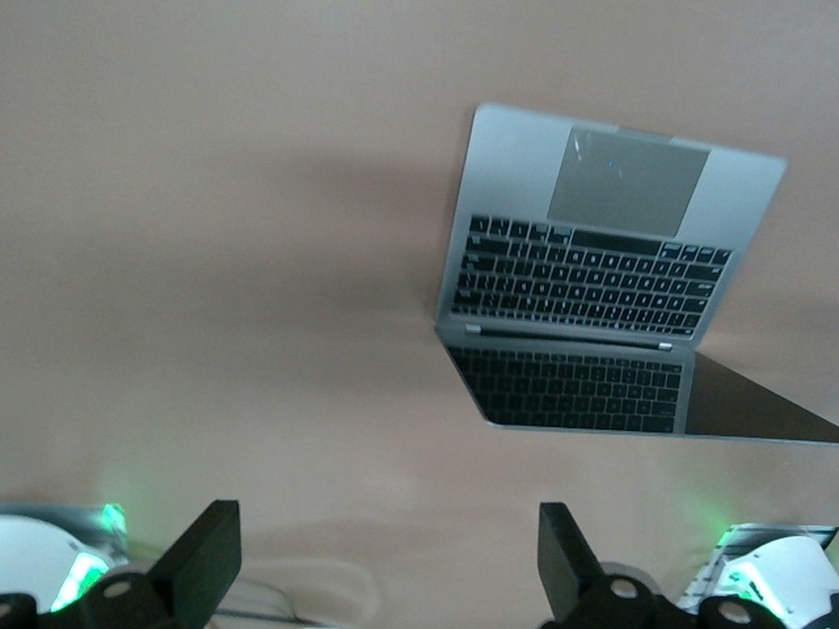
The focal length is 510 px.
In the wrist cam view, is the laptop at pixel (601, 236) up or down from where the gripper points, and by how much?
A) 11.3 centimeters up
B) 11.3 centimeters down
A)
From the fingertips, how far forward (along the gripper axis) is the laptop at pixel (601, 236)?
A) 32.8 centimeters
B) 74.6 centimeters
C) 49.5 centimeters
A)
